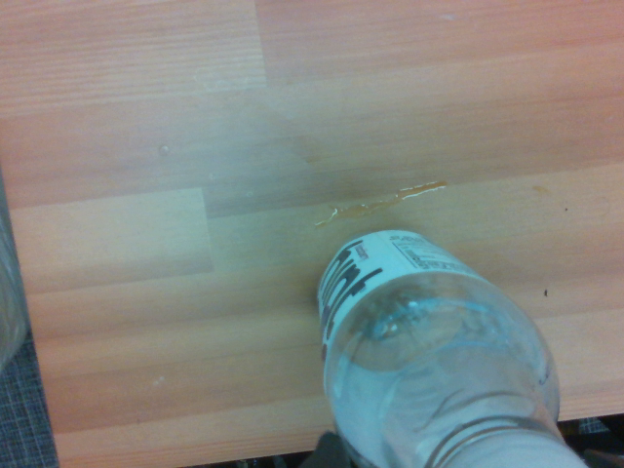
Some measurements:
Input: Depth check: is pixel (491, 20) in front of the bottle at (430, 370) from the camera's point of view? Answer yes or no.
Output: No
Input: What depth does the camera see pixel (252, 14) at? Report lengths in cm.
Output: 27.8
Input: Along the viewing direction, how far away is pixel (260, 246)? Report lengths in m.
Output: 0.291
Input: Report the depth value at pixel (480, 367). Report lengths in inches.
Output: 5.6
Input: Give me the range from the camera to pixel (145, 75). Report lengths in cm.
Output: 28.0
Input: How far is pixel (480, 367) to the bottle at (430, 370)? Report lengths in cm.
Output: 1.2
